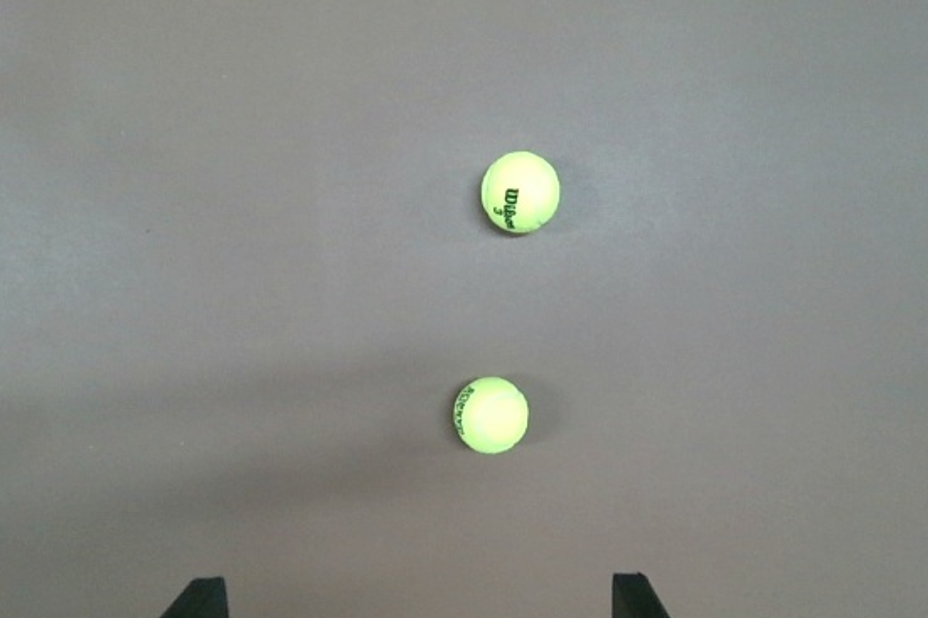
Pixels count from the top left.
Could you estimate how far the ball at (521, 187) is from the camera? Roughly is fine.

21 inches

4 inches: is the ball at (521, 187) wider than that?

no

